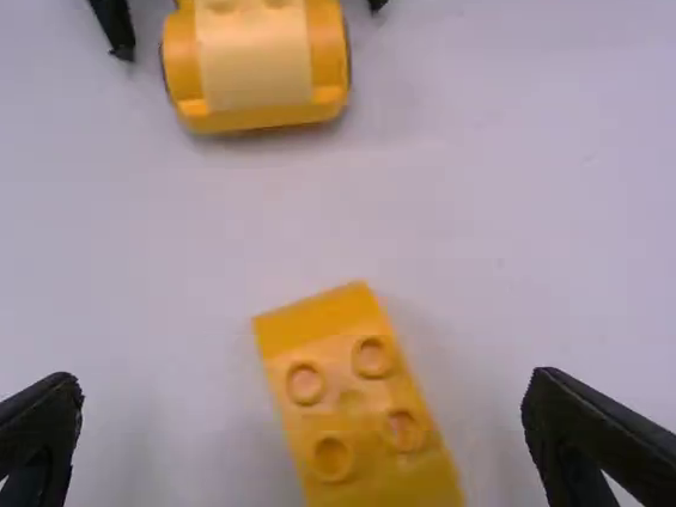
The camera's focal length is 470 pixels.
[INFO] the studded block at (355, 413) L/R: right
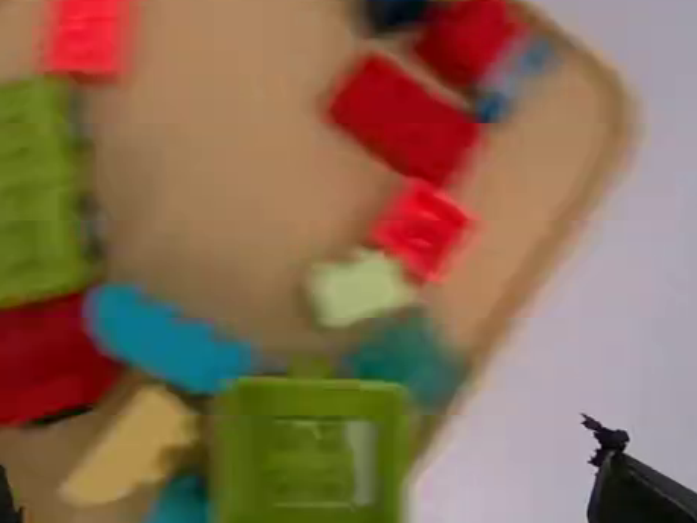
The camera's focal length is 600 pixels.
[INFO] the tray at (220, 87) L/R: left
